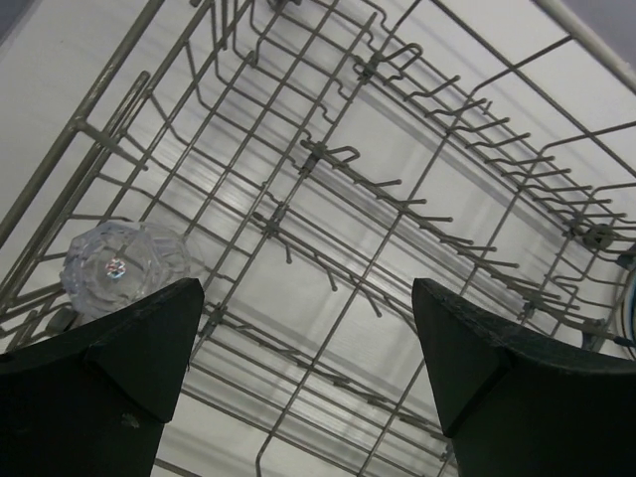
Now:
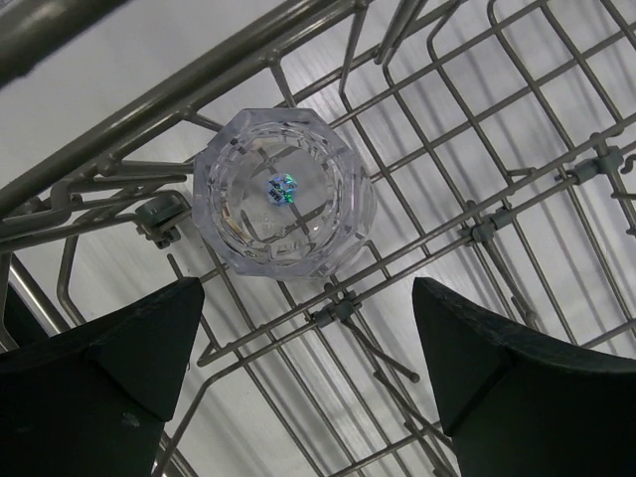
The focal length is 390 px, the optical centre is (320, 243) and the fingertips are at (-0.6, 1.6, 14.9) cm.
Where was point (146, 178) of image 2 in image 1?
[39, 299]
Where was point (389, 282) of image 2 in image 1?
[236, 284]
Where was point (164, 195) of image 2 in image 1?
[61, 308]
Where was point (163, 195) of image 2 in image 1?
[60, 308]
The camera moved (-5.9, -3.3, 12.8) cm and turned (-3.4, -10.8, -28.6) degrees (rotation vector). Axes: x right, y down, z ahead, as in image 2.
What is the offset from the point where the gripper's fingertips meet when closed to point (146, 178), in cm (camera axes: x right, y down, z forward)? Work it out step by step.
Match in image 1: (39, 299)
Lens distortion: small
With the camera's turn undone = (39, 299) rotated by (3.4, 10.8, 28.6) degrees = (147, 162)
Parallax in y = 162 - 178 = -16 px
Pixels from centre = 162 - 243 = -81 px
Depth = (focal length * move down - pixels from centre * move ahead) / parallax = (390 * (-3.3) - (-81) * 12.8) / (-16) = (-1287 - (-1036.8)) / (-16) = -250.2 / (-16) = 15.6 cm
Right of the camera = (x - centre x) * depth / focal length = (146 - 320) * 15.6 / 390 = -7.0 cm
Down from the camera = (y - centre y) * depth / focal length = (178 - 243) * 15.6 / 390 = -2.6 cm
From the fingertips = (right, down, depth) - fingertips = (-7.0, -2.6, 15.6) - (-0.6, 1.6, 14.9) = (-6.4, -4.2, 0.7) cm
Between the fingers? no
